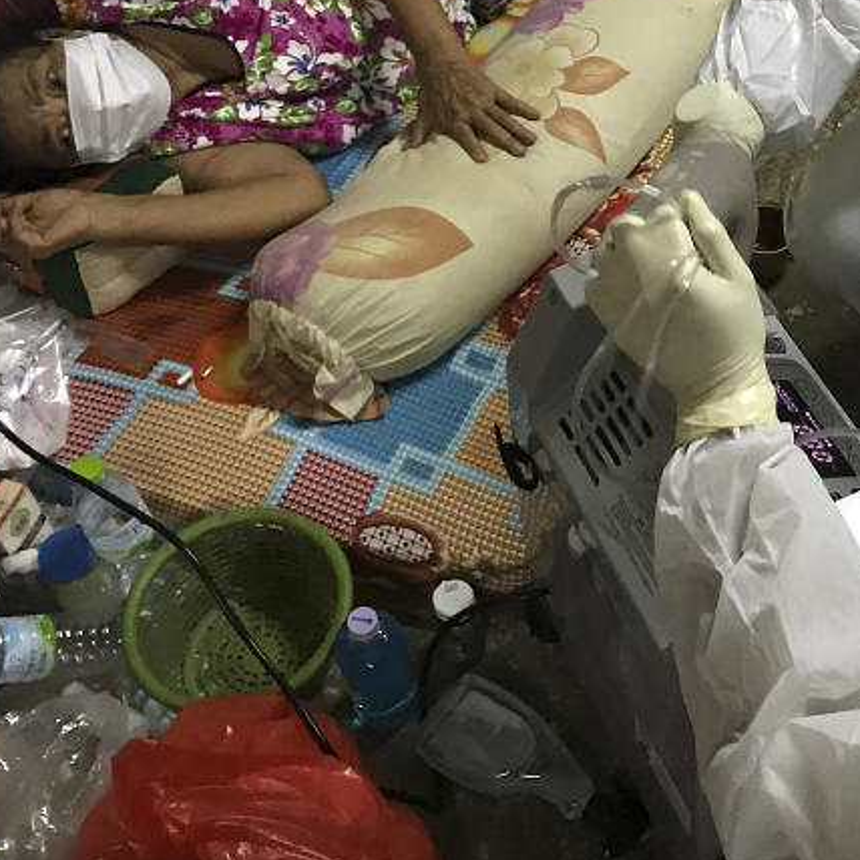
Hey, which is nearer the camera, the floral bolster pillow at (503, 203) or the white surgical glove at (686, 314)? The white surgical glove.
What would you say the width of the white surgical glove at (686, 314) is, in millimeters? 108 mm.
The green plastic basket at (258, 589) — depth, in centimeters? 167.5 cm.
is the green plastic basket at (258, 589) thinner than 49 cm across Yes.
